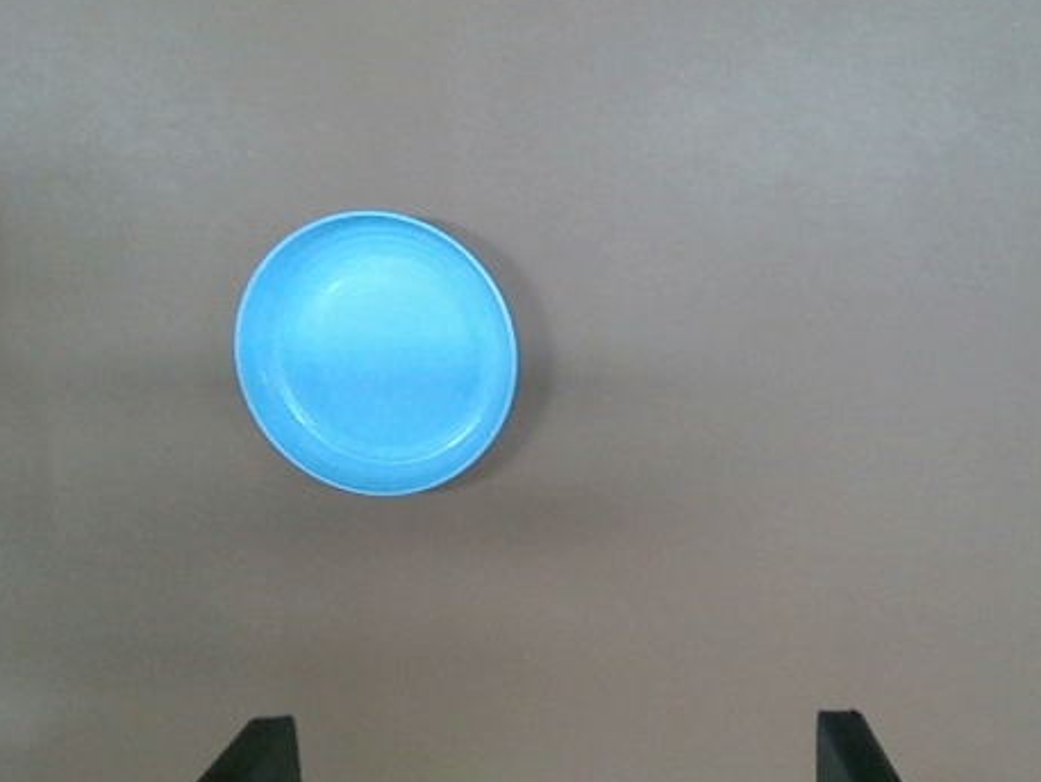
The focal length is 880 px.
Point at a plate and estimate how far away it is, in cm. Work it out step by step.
Location: (376, 335)
Opposite edges: (376, 212), (376, 494)
Size in pixels = 494 - 212 = 282 px
Physical size ≈ 19.5 cm
Distance = focal length × physical size / size in pixels = 880 × 19.5 / 282 = 60.9 cm
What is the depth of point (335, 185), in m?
0.603
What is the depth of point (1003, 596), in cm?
62.9
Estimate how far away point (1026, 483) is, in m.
0.612
